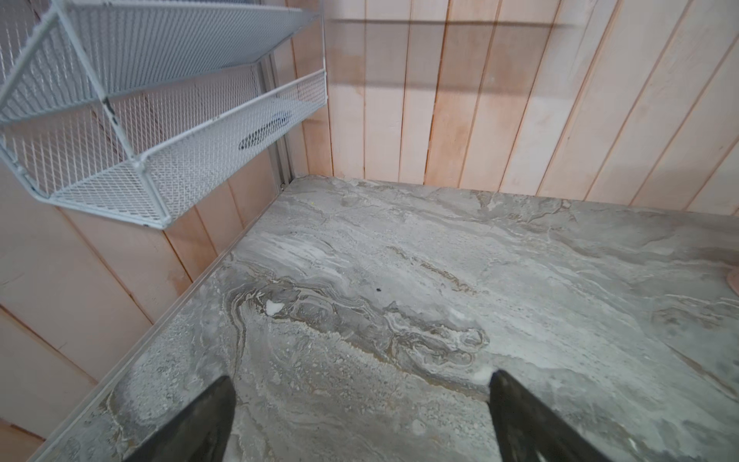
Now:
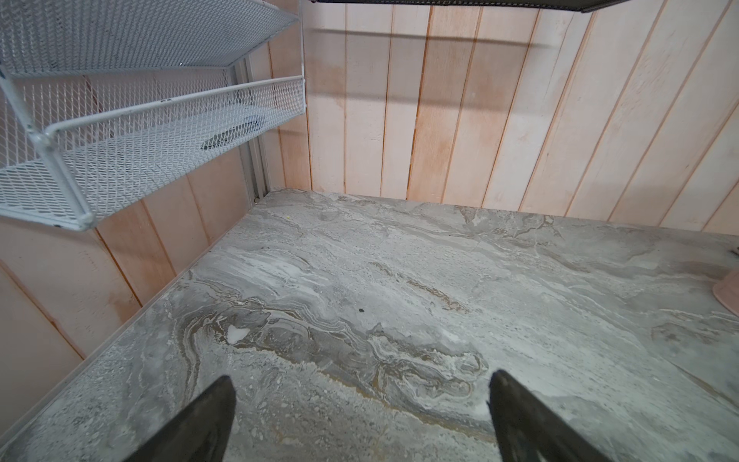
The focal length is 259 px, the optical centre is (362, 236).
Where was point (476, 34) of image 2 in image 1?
[497, 16]
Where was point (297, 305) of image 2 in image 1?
[323, 284]
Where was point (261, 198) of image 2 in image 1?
[287, 184]
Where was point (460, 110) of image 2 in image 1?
[478, 95]
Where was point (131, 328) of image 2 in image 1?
[190, 300]
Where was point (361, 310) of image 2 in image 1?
[379, 289]
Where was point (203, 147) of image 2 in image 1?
[240, 147]
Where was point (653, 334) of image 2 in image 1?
[653, 318]
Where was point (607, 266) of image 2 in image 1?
[619, 251]
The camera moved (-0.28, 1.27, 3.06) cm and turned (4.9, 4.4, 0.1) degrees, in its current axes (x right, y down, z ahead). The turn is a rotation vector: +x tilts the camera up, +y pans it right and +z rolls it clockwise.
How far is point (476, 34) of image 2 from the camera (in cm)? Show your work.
Same point in image 1: (497, 16)
Lens distortion: small, but non-square pixels can throw off triangulation
Depth by eye ≈ 35.8 cm
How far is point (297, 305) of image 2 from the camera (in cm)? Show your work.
Same point in image 1: (323, 284)
Lens distortion: small
With the camera's turn undone = (323, 284) rotated by (-4.9, -4.4, -0.1) degrees = (301, 308)
Parallax in x = 301 - 297 = 4 px, too small to triangulate
Depth by eye ≈ 27.0 cm
